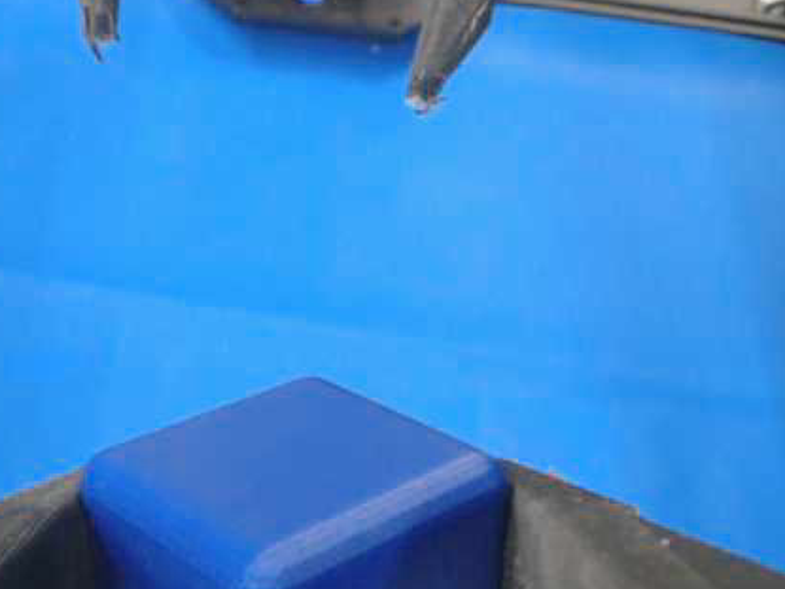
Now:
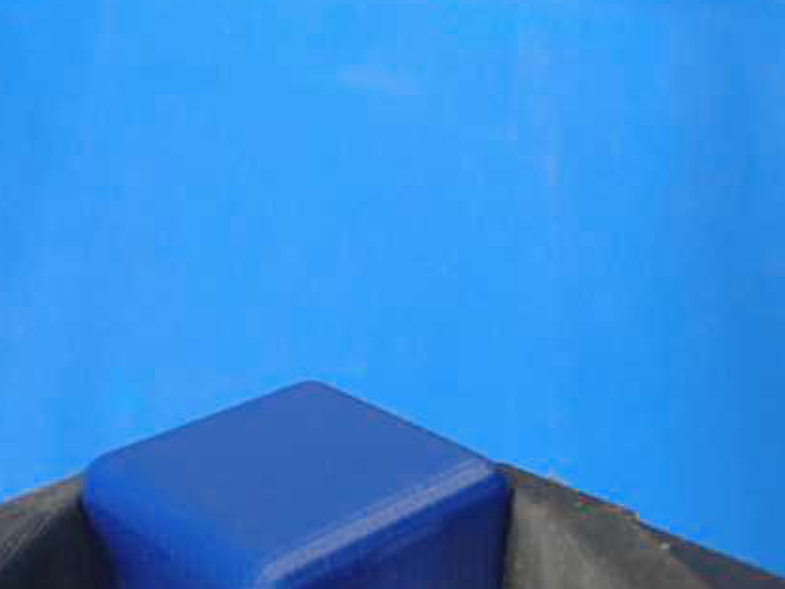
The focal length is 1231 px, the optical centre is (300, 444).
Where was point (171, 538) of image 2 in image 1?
moved
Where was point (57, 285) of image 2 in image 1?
out of view
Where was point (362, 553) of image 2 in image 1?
moved
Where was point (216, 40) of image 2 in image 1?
hidden
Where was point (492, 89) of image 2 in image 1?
hidden
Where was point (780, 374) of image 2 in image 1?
out of view
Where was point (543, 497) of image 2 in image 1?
on the gripper
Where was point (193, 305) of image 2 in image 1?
out of view
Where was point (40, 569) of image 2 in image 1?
on the gripper
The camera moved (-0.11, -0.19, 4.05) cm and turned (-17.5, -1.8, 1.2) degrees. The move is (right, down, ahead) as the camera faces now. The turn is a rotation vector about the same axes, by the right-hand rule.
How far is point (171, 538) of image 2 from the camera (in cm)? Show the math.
Match in image 1: it moved, so can't triangulate
Depth: about 13.8 cm
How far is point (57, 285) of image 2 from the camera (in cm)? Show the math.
Match in image 1: out of view, so can't triangulate
Depth: about 39.6 cm
